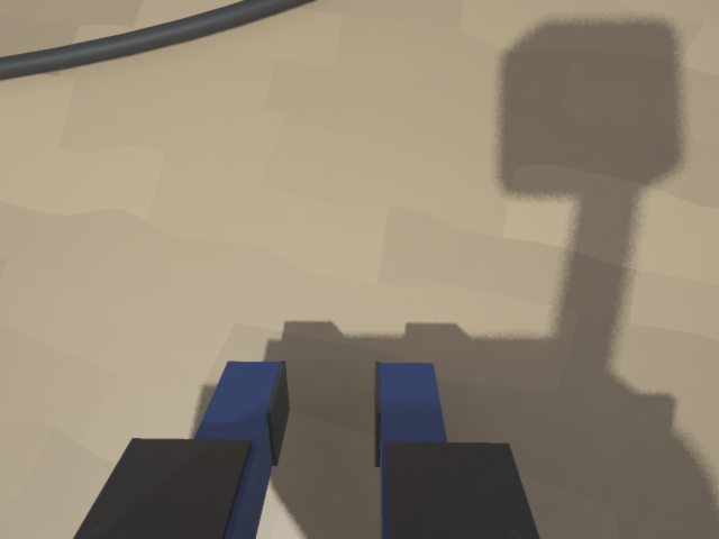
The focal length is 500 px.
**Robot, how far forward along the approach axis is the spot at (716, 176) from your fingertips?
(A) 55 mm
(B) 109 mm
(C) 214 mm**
(A)

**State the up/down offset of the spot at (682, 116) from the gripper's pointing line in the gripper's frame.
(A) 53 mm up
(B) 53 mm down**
(A)

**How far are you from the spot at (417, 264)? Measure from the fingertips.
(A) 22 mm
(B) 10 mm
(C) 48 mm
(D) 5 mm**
(C)

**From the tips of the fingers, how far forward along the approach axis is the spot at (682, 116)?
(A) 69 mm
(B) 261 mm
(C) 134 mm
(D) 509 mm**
(A)

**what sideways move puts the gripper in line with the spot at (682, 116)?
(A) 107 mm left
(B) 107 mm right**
(B)

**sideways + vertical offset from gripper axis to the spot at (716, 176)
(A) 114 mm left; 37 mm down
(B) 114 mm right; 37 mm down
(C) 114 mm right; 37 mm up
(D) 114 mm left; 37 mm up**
(C)

